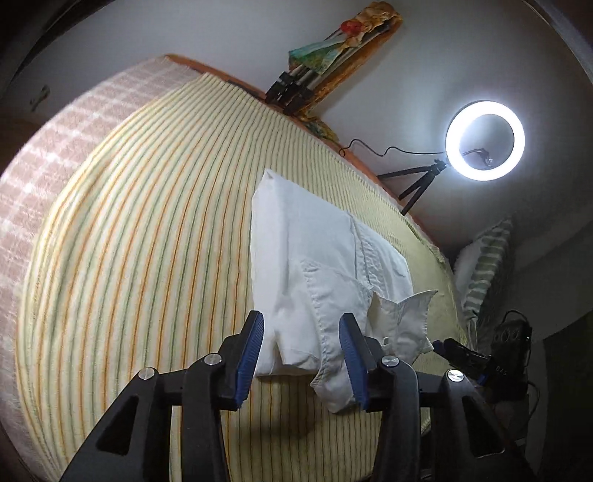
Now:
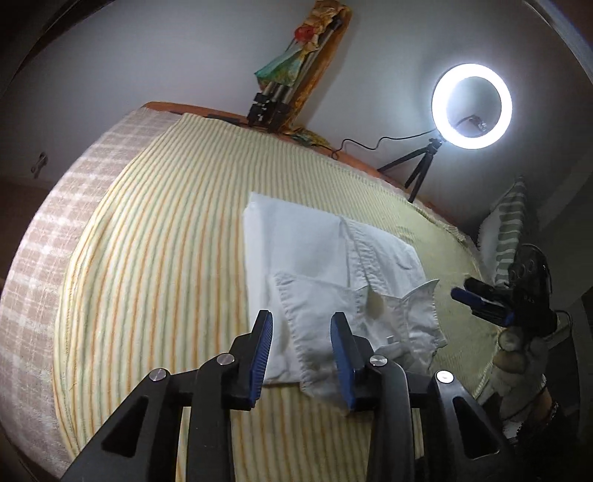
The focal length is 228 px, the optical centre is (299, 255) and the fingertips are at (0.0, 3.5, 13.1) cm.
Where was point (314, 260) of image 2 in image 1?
[326, 252]
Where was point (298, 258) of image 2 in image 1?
[312, 248]
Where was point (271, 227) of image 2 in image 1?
[287, 210]
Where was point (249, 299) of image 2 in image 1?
[251, 283]
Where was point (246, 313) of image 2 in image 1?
[245, 299]
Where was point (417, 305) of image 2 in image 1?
[411, 312]
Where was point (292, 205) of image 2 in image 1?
[305, 193]
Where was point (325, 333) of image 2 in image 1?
[337, 329]
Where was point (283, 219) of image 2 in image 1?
[299, 204]
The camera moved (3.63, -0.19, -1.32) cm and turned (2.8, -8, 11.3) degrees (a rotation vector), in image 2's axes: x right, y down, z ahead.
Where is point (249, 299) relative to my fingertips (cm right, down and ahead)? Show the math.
Same point in image 1: (251, 283)
Lens distortion: small
Corrected for the turn = (251, 283) rotated by (-2.8, 8, -11.3) degrees = (290, 299)
Parallax in x = 290 - 249 = 41 px
Pixels from centre = 290 - 299 = -9 px
Depth = (focal length × move right - pixels from centre × move ahead) / parallax = (228 × 3.63 - (-9) × (-1.32)) / 41 = (827.64 - 11.88) / 41 = 815.76 / 41 = 19.9 cm
Right of the camera ≈ -4.6 cm
Down from the camera ≈ 3.9 cm
Offset = (right, down, depth) - fingertips = (-4.6, 3.9, 19.9) - (0.0, 3.5, 13.1) = (-4.6, 0.4, 6.8) cm
Would the fingertips close on that exact spot? no
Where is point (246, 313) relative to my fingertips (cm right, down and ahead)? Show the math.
Same point in image 1: (245, 299)
Lens distortion: small
Corrected for the turn = (245, 299) rotated by (-2.8, 8, -11.3) degrees = (288, 316)
Parallax in x = 288 - 246 = 42 px
Pixels from centre = 288 - 299 = -11 px
Depth = (focal length × move right - pixels from centre × move ahead) / parallax = (228 × 3.63 - (-11) × (-1.32)) / 42 = (827.64 - 14.52) / 42 = 813.12 / 42 = 19.4 cm
Right of the camera ≈ -4.8 cm
Down from the camera ≈ 5.1 cm
Offset = (right, down, depth) - fingertips = (-4.8, 5.1, 19.4) - (0.0, 3.5, 13.1) = (-4.8, 1.6, 6.3) cm
Would the fingertips close on that exact spot? no
